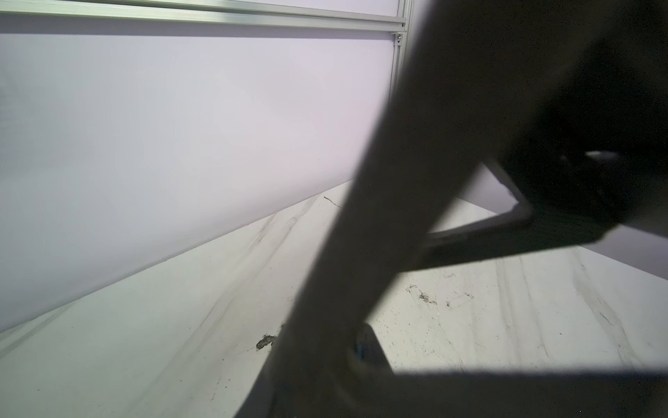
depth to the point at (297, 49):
51 centimeters
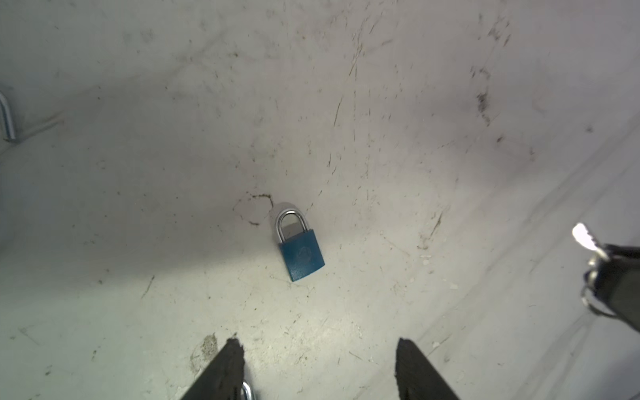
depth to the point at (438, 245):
22 centimeters
